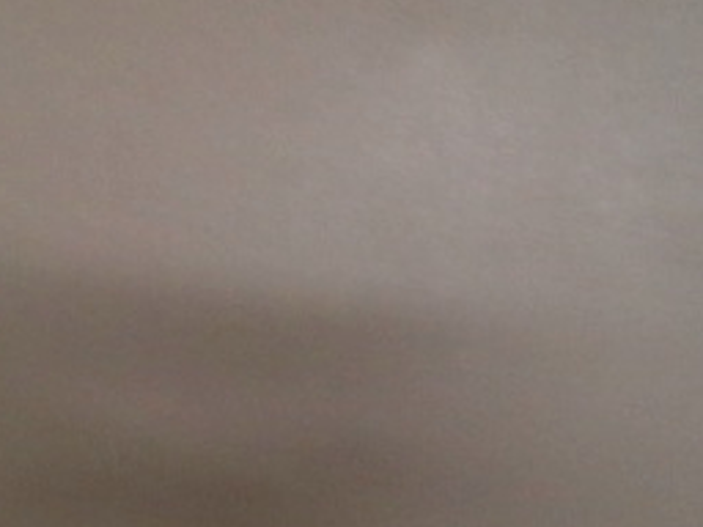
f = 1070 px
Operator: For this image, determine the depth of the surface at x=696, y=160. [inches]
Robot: About 17.6 inches.
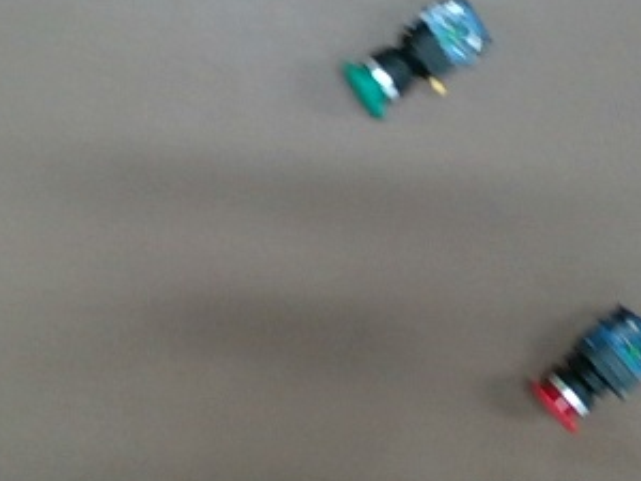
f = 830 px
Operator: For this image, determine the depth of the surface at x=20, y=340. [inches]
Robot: About 20.4 inches.
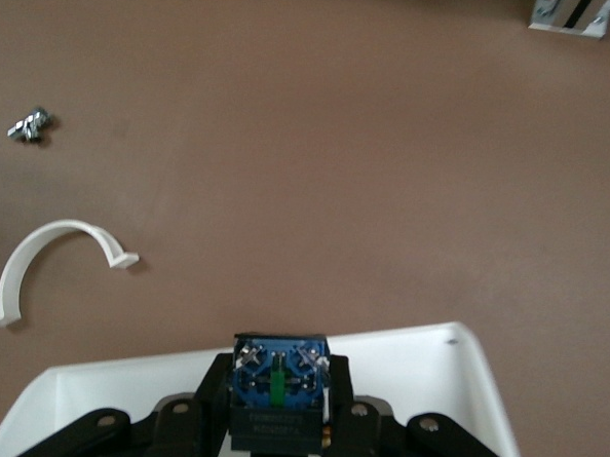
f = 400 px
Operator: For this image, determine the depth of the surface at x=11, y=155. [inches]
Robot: About 22.8 inches.
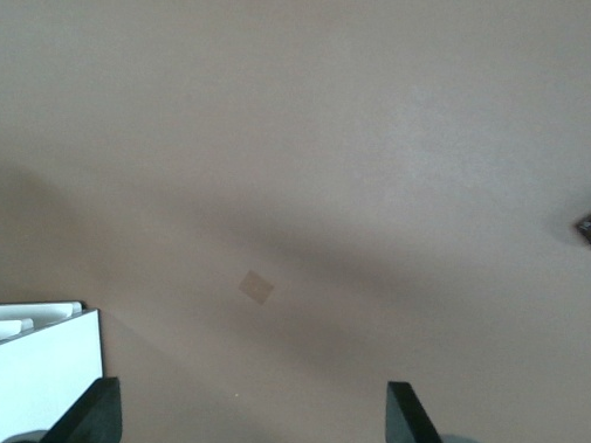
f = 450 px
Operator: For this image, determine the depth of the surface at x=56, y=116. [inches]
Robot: About 19.0 inches.
